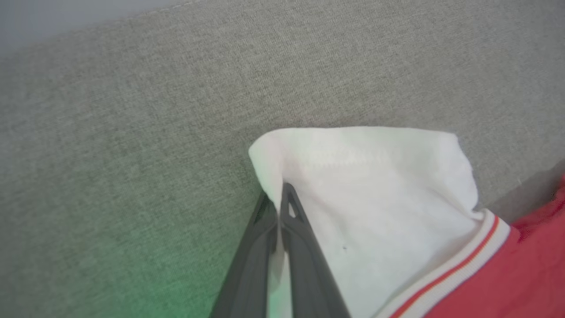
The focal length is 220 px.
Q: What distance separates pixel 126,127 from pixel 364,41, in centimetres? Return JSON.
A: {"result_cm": 11.3}
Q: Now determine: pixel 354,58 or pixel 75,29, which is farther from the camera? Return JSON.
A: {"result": "pixel 354,58"}
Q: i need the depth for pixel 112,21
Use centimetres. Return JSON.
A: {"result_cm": 7.9}
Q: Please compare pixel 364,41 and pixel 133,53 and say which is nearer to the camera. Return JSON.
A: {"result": "pixel 133,53"}
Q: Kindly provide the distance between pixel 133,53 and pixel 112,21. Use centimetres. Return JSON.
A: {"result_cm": 1.6}
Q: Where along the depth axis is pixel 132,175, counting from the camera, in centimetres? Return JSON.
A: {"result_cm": 7.6}
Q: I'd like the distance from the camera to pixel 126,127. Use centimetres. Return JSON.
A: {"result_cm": 7.7}
